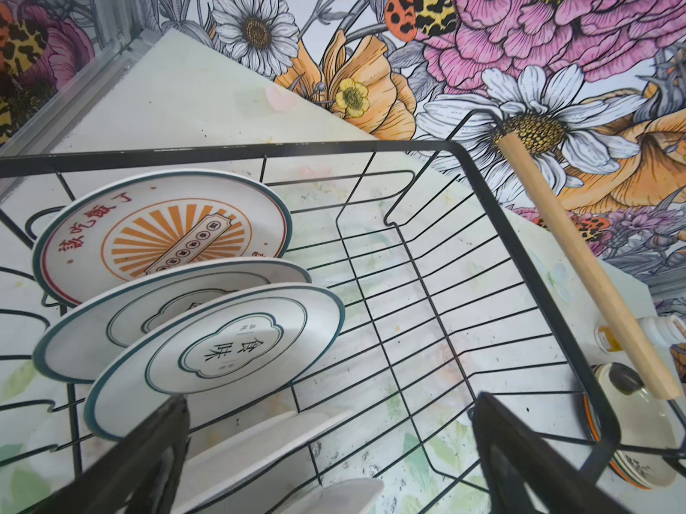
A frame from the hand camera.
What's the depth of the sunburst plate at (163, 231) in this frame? It's about 0.211 m away.
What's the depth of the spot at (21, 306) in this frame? It's about 0.246 m away.
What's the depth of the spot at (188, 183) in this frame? It's about 0.186 m away.
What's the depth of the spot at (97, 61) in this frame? It's about 0.395 m away.
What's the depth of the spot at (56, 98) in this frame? It's about 0.362 m away.
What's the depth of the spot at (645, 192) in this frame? It's about 0.532 m away.
